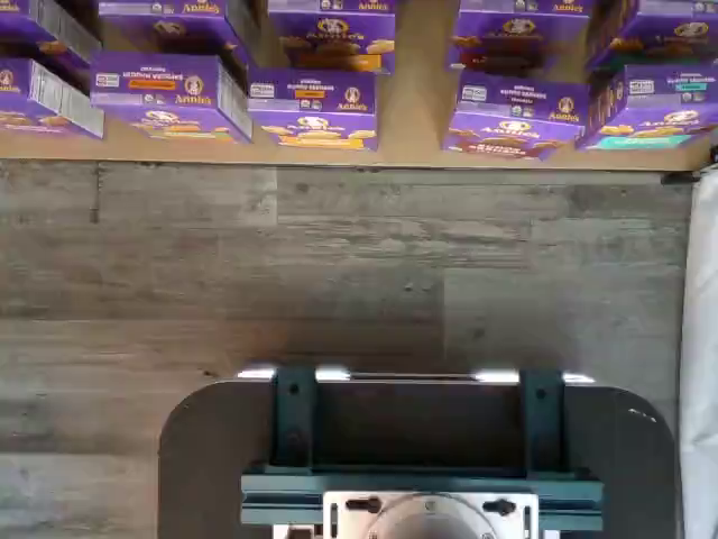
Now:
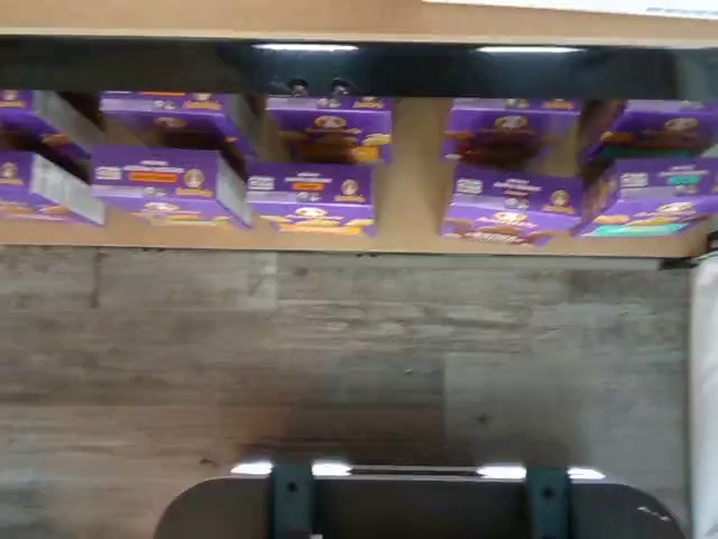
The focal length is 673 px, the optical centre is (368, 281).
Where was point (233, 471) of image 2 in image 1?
[237, 375]
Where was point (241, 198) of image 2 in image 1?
[241, 108]
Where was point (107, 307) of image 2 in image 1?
[108, 222]
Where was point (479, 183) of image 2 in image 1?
[485, 90]
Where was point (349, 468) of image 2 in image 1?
[349, 375]
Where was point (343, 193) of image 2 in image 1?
[346, 101]
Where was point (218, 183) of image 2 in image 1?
[218, 91]
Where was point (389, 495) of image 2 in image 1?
[392, 397]
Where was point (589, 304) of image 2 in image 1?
[589, 220]
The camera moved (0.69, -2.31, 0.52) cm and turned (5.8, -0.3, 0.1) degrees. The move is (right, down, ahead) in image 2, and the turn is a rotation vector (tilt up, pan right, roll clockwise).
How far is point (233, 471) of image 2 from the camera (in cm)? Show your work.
In image 1: (237, 375)
Lens distortion: small
With the camera's turn undone = (237, 375) rotated by (-5.8, 0.3, -0.1) degrees = (238, 446)
Parallax in y = 446 − 471 = -25 px
Pixels from centre = 446 − 281 = 165 px
Depth = (focal length × move down − pixels from centre × move ahead) ÷ parallax = (673 × (-2.31) − 165 × 0.52) ÷ (-25) = (-1554.63 − 85.8) ÷ (-25) = -1640.43 ÷ (-25) = 65.6 cm
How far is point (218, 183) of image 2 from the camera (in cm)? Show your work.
In image 1: (218, 91)
Lens distortion: small
With the camera's turn undone = (218, 91) rotated by (-5.8, 0.3, -0.1) degrees = (225, 163)
Parallax in y = 163 − 183 = -20 px
Pixels from centre = 163 − 281 = -118 px
Depth = (focal length × move down − pixels from centre × move ahead) ÷ parallax = (673 × (-2.31) − (-118) × 0.52) ÷ (-20) = (-1554.63 − (-61.36)) ÷ (-20) = -1493.27 ÷ (-20) = 74.7 cm
